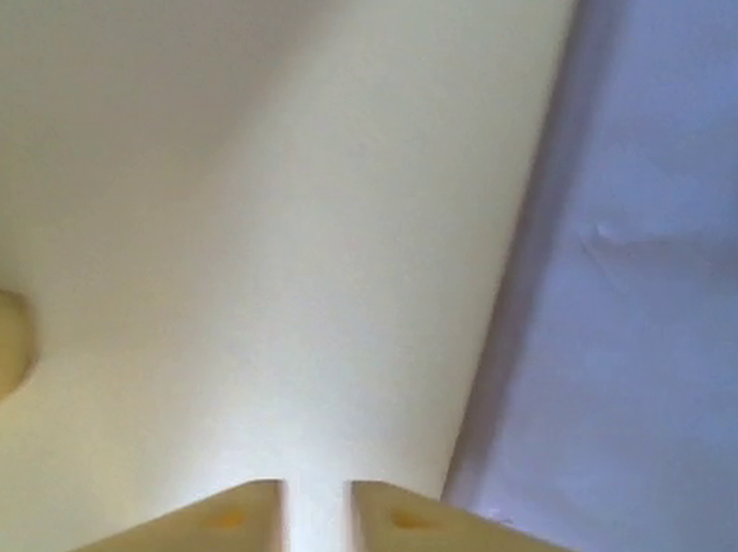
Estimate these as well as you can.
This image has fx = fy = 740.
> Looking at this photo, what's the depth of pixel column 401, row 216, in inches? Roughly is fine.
4 in
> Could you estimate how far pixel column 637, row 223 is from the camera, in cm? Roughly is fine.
9 cm
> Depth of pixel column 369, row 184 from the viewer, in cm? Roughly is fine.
10 cm
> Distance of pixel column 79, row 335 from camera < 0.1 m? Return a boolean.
false
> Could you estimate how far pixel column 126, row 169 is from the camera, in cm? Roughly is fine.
13 cm
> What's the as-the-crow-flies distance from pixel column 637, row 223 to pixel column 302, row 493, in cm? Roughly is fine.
7 cm
